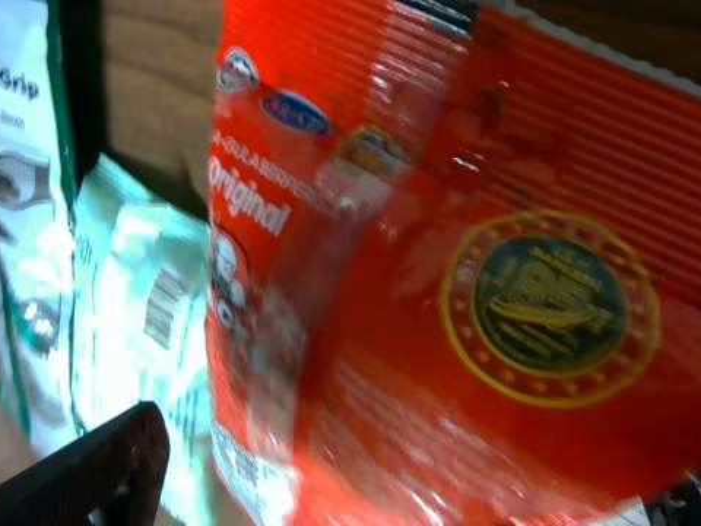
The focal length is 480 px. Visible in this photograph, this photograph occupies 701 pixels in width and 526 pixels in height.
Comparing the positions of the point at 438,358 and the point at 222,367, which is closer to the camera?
the point at 438,358

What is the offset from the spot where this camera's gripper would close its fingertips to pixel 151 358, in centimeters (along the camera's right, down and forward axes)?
(-6.9, -0.4, 5.9)

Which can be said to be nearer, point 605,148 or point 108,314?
point 605,148

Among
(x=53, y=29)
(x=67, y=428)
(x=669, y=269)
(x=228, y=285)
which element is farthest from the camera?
(x=67, y=428)

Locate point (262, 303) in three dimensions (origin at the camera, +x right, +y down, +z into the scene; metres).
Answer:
(-0.017, 0.008, 0.092)

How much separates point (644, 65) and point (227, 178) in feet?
0.249

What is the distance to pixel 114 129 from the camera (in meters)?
0.169

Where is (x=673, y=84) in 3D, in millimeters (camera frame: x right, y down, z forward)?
(52, -29, 71)

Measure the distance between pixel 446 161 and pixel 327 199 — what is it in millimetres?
21

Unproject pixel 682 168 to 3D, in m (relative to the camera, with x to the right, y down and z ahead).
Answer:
(0.049, -0.014, 0.065)

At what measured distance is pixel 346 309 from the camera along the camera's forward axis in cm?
8.3

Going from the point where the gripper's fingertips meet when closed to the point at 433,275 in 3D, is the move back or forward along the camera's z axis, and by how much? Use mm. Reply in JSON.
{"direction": "back", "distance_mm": 18}

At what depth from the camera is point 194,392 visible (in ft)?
0.491

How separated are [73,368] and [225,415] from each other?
0.112 metres

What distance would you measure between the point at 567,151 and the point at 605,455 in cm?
4.7

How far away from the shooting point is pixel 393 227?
0.079 m

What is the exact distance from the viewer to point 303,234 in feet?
0.280

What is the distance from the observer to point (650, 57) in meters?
0.073

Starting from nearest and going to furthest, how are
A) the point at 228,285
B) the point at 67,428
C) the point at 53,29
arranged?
the point at 228,285 → the point at 53,29 → the point at 67,428

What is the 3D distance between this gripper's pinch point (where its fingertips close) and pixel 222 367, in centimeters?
3.8

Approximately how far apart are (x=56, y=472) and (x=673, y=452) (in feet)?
0.288

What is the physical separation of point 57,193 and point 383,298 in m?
0.143

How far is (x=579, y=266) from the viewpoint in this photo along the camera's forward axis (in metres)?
0.070

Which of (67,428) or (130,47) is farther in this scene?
(67,428)

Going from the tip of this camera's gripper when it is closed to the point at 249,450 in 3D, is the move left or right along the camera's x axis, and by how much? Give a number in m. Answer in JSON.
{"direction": "left", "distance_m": 0.029}

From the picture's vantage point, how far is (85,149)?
0.589 ft

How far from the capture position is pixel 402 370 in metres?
0.079
